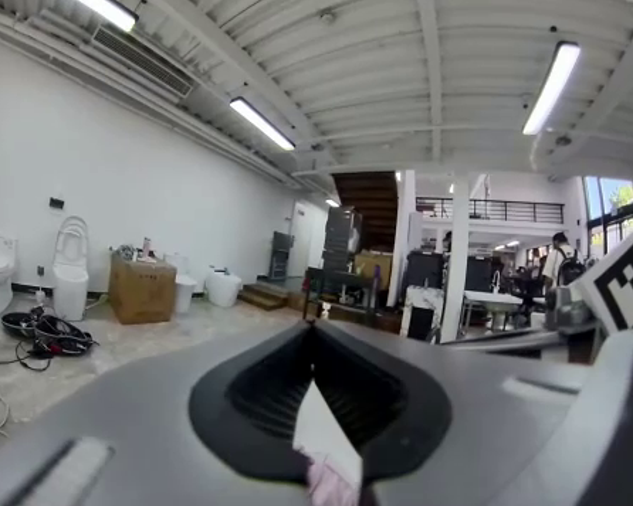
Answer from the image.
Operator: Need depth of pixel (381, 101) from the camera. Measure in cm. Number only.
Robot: 198.4
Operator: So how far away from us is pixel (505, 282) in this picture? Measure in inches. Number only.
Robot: 194.1
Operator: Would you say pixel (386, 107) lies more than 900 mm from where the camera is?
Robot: yes
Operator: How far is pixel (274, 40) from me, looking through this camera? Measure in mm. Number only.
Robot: 1303
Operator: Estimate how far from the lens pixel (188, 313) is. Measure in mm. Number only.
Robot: 2534
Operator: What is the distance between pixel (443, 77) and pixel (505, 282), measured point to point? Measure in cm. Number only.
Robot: 599.3
